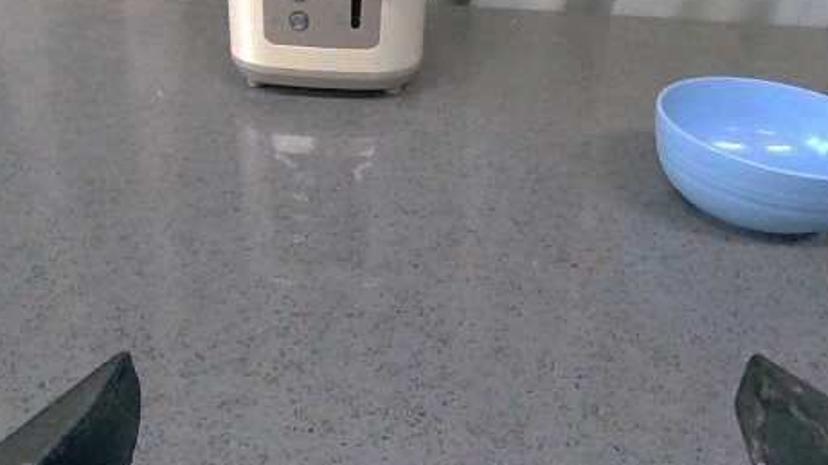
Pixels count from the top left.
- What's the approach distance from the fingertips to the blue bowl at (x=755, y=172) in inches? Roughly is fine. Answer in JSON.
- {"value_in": 10}
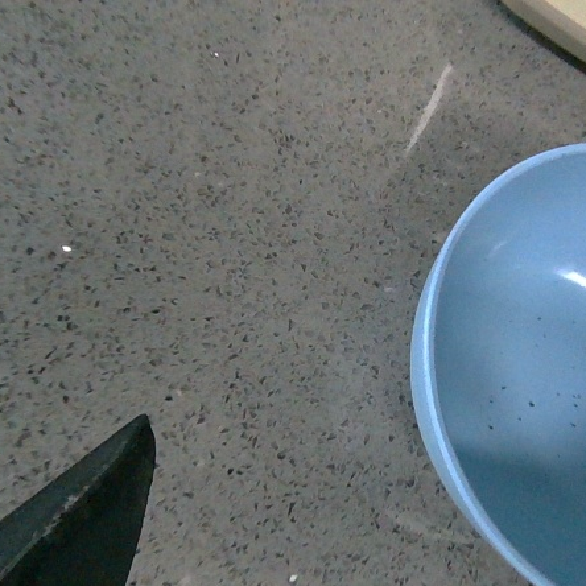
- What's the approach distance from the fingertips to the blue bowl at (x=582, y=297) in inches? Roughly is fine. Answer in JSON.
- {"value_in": 4}
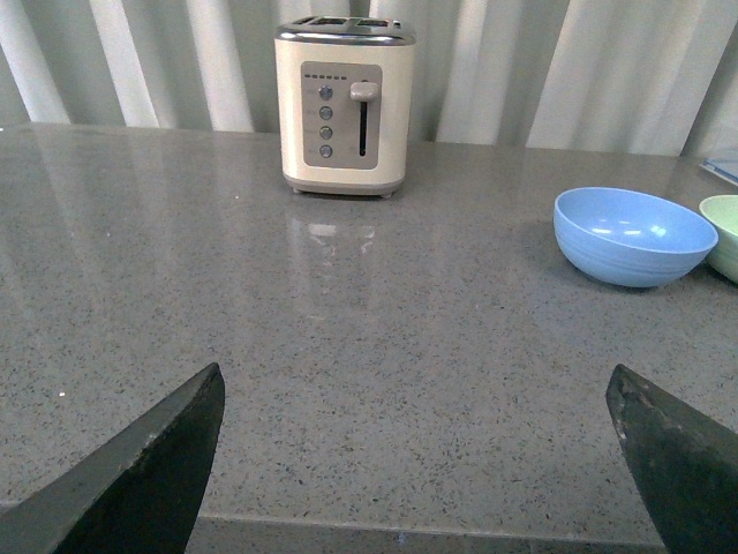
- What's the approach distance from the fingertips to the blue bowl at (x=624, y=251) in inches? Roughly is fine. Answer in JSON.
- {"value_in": 10}
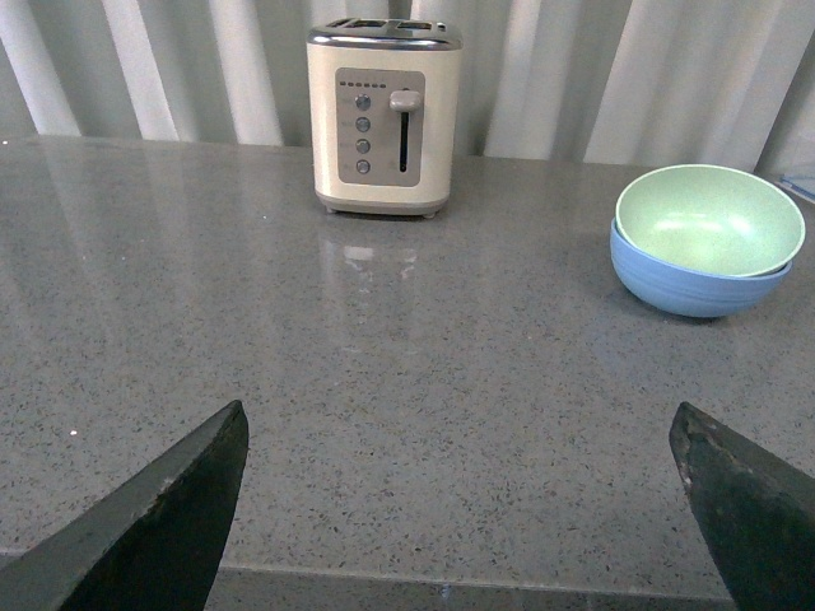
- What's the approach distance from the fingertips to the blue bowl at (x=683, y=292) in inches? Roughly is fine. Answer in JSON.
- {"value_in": 10}
